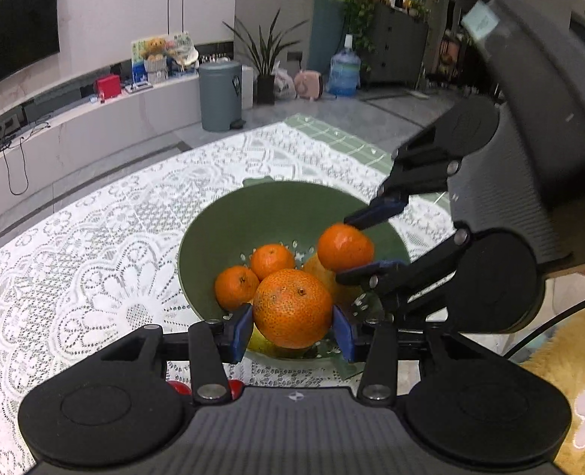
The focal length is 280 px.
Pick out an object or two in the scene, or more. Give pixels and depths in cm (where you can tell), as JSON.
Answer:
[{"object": "smaller mandarin", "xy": [345, 248], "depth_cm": 19.5}, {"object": "yellow fuzzy cushion", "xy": [565, 387]}, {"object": "grey bin", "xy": [221, 97], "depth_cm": 140.2}, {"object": "green colander bowl", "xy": [204, 232], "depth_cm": 25.6}, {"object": "lace cloth", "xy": [106, 255]}]

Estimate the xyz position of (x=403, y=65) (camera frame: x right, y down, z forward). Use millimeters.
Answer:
(1281, -2013, 2657)

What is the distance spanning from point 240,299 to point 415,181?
0.179 m

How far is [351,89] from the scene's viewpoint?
2.241 metres

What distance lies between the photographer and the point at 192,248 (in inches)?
9.25

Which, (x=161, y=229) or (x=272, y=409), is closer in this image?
(x=272, y=409)

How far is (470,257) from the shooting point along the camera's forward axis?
0.106m

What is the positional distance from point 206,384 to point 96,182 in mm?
1488

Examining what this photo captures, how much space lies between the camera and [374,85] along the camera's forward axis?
2718 mm

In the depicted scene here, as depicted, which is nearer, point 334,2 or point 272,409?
point 272,409

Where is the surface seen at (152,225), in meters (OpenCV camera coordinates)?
(-0.192, -0.017, 0.354)

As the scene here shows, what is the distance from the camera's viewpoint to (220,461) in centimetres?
3.7

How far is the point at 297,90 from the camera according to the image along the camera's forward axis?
2.069 meters

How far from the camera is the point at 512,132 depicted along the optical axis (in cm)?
8.9

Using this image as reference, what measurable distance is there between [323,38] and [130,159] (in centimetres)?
196.0

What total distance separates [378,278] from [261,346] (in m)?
0.099

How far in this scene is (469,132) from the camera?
122 millimetres

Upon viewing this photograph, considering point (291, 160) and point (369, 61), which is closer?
point (291, 160)
